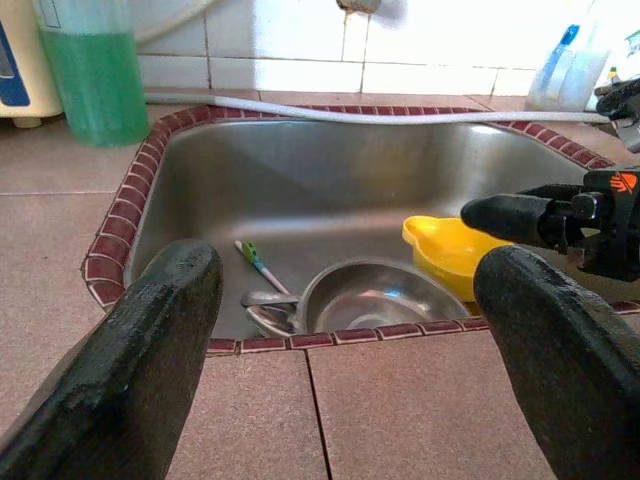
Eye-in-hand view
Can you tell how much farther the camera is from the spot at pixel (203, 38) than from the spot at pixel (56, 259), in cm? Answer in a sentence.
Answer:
Compared with the spot at pixel (56, 259), the spot at pixel (203, 38) is farther from the lens by 24.9 cm.
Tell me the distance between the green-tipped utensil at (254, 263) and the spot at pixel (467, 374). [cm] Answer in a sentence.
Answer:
Going straight from the green-tipped utensil at (254, 263) to the spot at pixel (467, 374) covers 31.8 cm.
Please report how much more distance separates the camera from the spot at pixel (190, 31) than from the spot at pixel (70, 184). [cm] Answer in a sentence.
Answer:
Behind the spot at pixel (70, 184), at a greater camera distance, sits the spot at pixel (190, 31), by 17.7 cm.
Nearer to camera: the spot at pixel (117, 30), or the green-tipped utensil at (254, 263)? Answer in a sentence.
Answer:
Of the spot at pixel (117, 30) and the green-tipped utensil at (254, 263), the camera is closer to the spot at pixel (117, 30).
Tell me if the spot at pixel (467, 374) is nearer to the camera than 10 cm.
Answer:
no
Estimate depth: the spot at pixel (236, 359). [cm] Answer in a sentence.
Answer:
The camera sees the spot at pixel (236, 359) at a depth of 15.7 cm.
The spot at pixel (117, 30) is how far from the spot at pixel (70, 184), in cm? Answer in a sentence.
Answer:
The direct distance between the spot at pixel (70, 184) and the spot at pixel (117, 30) works out to 11.7 cm.
